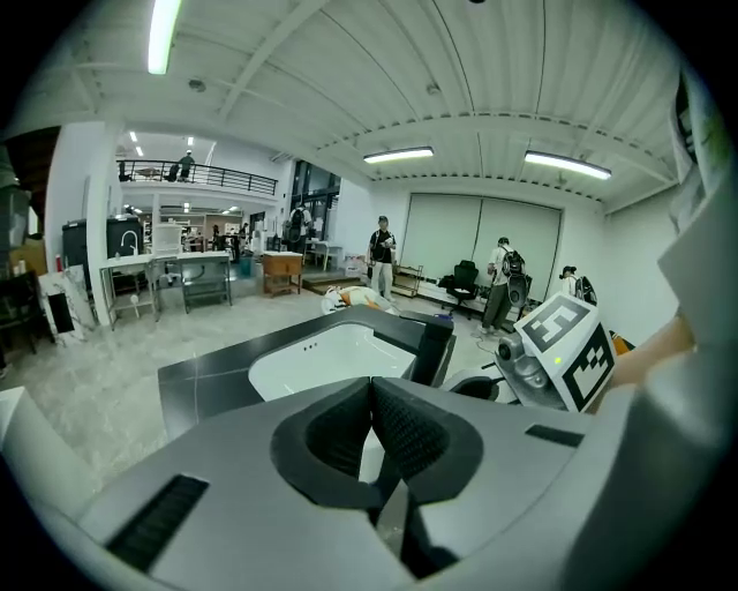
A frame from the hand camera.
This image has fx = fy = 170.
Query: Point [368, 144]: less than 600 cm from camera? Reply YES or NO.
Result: YES
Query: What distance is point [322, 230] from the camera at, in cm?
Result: 571.9
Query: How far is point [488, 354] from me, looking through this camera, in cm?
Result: 224.3
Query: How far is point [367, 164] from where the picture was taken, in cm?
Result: 372.5
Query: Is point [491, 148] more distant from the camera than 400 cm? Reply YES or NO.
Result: NO
